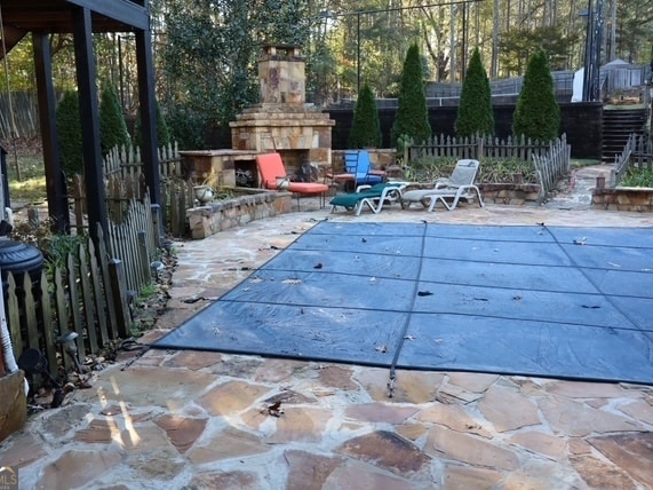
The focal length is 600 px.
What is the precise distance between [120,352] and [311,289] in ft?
5.82

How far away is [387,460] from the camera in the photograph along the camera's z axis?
249 centimetres

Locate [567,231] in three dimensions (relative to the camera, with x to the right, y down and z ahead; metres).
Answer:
(2.96, -0.16, 7.42)

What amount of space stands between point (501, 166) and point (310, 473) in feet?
30.8

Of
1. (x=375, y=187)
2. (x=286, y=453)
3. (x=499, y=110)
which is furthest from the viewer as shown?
(x=499, y=110)

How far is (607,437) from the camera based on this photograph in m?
2.69

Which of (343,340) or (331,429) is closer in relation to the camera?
(331,429)

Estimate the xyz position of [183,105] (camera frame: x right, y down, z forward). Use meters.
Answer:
(-3.53, -3.43, 14.69)

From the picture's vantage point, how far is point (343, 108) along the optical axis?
61.9 ft

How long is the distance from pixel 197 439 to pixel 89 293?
135 cm

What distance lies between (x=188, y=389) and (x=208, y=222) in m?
4.59

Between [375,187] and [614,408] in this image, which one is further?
[375,187]

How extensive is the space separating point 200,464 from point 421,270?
3511 millimetres

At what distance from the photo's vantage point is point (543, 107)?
12.5 m

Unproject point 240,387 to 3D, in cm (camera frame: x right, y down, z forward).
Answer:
(-46, 76, 321)

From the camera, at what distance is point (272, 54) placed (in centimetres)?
1108

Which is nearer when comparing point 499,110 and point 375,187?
point 375,187

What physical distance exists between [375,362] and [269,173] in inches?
273

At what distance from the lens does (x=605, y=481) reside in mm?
2347

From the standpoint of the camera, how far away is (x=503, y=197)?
10176 mm

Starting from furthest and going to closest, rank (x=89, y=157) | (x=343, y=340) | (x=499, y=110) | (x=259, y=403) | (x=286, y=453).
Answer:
(x=499, y=110) > (x=89, y=157) > (x=343, y=340) > (x=259, y=403) > (x=286, y=453)

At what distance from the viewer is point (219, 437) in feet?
8.78

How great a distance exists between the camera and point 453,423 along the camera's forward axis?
9.27 ft
